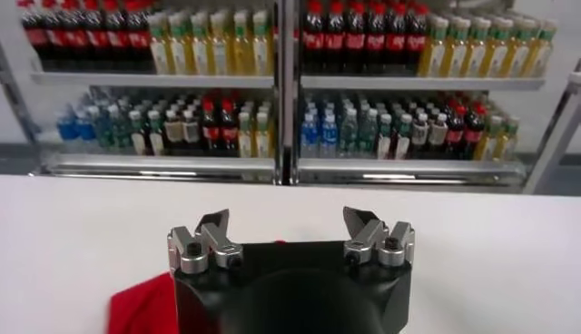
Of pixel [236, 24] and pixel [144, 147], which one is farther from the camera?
pixel [144, 147]

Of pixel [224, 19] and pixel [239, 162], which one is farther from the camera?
pixel [239, 162]

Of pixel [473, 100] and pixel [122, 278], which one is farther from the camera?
pixel [473, 100]

